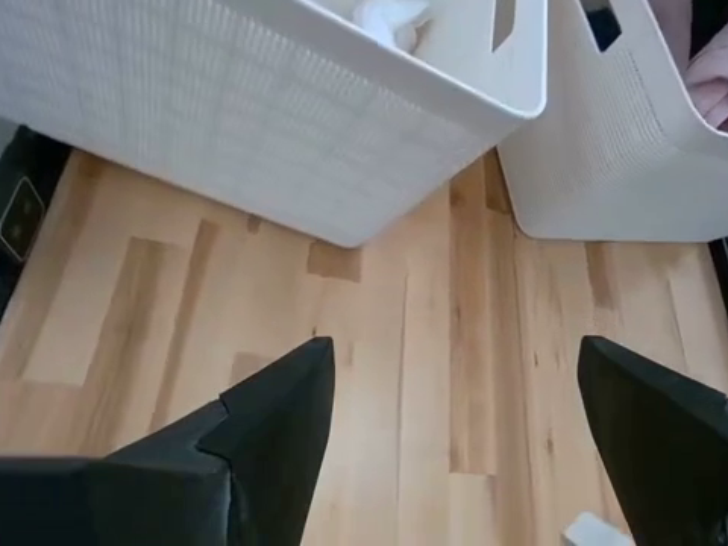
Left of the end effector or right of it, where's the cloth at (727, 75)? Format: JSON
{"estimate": "right"}
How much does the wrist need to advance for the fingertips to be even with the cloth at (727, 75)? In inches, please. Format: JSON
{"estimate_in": 13.4}
